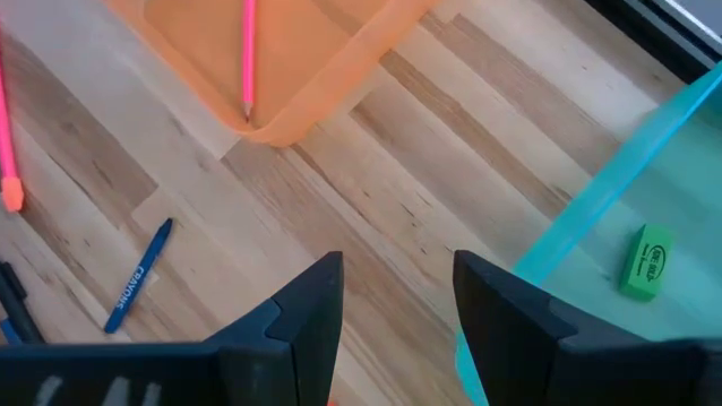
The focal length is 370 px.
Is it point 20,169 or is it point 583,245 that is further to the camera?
point 20,169

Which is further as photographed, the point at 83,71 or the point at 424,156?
the point at 83,71

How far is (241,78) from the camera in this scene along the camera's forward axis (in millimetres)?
278

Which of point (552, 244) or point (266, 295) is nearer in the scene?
point (552, 244)

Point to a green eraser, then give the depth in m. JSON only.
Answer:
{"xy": [645, 261], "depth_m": 0.238}

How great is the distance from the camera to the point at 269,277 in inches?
10.21

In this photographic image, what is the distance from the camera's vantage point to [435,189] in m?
0.260

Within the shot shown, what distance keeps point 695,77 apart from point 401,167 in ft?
0.721

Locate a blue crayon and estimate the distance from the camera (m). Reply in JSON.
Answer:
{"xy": [139, 276], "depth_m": 0.261}

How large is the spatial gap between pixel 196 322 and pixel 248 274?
1.95 inches

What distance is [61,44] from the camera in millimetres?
290

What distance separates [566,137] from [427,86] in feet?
0.350

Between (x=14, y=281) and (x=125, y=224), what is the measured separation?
86 millimetres

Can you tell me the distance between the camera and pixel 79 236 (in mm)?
271

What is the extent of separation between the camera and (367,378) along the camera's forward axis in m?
0.247

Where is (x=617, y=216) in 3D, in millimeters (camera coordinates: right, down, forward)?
(179, 9, 251)

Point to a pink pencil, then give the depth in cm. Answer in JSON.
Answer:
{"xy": [247, 55], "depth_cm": 27.1}

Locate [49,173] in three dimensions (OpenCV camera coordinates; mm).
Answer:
(-235, -22, 278)

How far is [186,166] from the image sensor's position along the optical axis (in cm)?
27.3

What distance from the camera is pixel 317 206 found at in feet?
0.865
